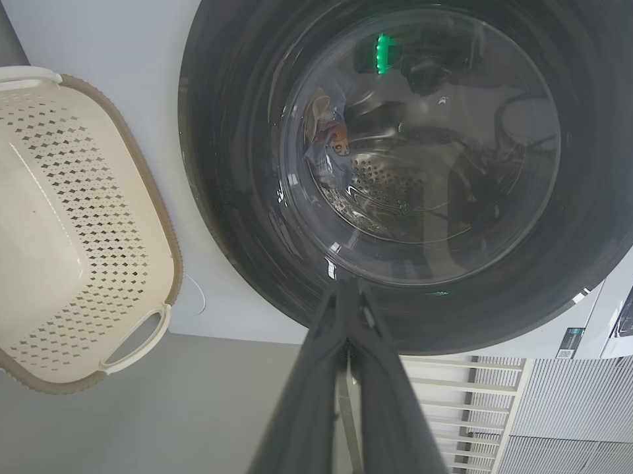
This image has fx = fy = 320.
Taking the spot at (469, 273) as the reference, how far behind it is the spot at (165, 378) in depth? Answer in centimeters. Reply in plain English. 23.5 cm, approximately.
What distance separates the spot at (298, 220) from the camera? Answer in centimeters. Reply in plain English. Roughly 39.2 cm.
the spot at (130, 431) vs the spot at (219, 229), which is further away
Reply in plain English. I think the spot at (130, 431).
How far away from the viewer does the spot at (16, 368) sit? Answer in centimeters. Reply in plain English. Maybe 35.3 cm.
From the camera, how far is the spot at (163, 85)? Answer in centimeters. Reply in plain English. 35.0 cm from the camera.
Give me the direct distance from the spot at (298, 220) to the spot at (16, 368). Answer in centimeters. Reply in plain English. Around 33.0 cm.
How far is the spot at (469, 273) to the spot at (219, 229)? Answer in centimeters. Reply in plain English. Approximately 29.2 cm.
